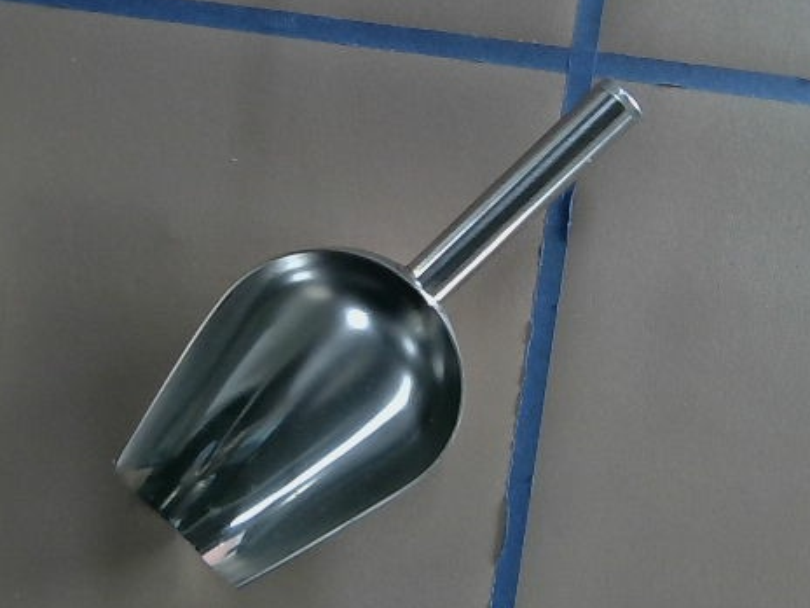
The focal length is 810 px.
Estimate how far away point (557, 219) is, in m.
0.326
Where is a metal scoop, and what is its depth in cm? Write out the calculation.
Position in the image: (313, 397)
Edge pixels: (179, 528), (618, 88)
Apparent size = sqrt((618 - 179)^2 + (528 - 88)^2) = 622 px
True size ≈ 23.4 cm
Depth = focal length * true size / apparent size = 810 * 23.4 / 622 = 30.5 cm
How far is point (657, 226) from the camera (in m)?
0.326
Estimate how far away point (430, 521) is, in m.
0.334
